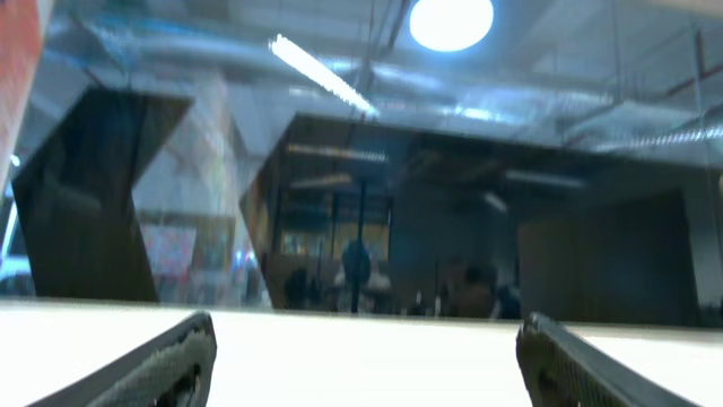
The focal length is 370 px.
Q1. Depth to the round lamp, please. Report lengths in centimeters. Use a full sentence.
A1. Seen from the camera, the round lamp lies at a depth of 79.1 cm.

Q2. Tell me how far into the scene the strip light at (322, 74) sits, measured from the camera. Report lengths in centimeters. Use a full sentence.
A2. The estimated depth of the strip light at (322, 74) from the camera is 73.4 cm.

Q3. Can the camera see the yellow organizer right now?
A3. no

